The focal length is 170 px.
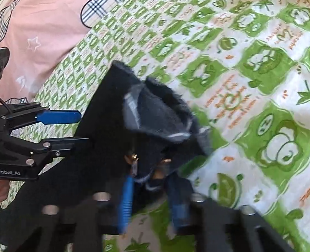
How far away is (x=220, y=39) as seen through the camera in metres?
0.17

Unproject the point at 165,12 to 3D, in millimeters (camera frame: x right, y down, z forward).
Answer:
(26, -245, 309)

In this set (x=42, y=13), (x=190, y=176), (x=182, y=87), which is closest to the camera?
(x=190, y=176)

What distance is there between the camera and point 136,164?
0.338 feet

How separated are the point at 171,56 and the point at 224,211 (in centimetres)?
19.6

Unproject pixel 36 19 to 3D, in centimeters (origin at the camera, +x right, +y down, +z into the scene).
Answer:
(-42.9, -38.9, 41.8)

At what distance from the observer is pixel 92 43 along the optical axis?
0.48m

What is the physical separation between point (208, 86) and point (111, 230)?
138mm

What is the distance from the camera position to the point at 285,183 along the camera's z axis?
0.07 meters

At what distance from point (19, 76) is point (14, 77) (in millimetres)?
26

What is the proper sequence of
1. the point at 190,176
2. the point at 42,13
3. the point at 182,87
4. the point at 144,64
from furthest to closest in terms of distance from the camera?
1. the point at 42,13
2. the point at 144,64
3. the point at 182,87
4. the point at 190,176

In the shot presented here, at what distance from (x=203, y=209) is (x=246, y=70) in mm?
118

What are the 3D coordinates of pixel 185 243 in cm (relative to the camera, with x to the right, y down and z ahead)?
(2.3, 8.5, 10.1)

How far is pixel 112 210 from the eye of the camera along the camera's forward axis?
7.4cm

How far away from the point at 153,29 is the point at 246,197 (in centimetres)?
32.5

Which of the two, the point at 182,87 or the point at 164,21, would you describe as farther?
the point at 164,21

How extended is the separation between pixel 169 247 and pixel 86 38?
0.61 meters

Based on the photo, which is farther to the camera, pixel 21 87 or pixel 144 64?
pixel 21 87

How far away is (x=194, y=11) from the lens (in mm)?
239

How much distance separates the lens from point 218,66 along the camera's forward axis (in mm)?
151

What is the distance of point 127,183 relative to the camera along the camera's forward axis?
0.307ft

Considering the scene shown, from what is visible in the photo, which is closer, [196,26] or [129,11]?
[196,26]

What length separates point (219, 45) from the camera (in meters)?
0.16
